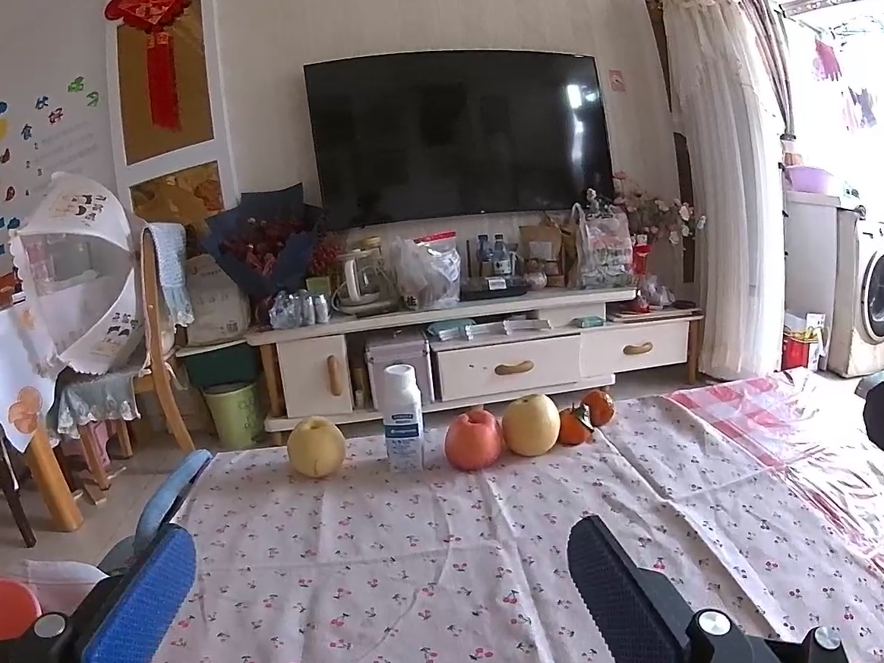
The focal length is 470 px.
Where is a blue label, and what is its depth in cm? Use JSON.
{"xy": [403, 418], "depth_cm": 58.3}
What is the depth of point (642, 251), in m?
1.563
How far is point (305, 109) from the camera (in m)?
1.573
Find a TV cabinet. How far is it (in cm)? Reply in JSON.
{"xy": [464, 363], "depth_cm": 162.0}
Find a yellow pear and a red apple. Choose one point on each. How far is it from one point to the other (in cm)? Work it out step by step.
Yellow pear: at (316, 448), depth ≈ 59.9 cm
Red apple: at (473, 439), depth ≈ 56.8 cm
Difference across the image ≈ 19.9 cm
Depth difference = 59.9 − 56.8 = 3.1 cm
Total distance = √(difference across the image² + depth difference²) = √(19.9² + 3.1²) = 20.1 cm
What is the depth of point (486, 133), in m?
1.586
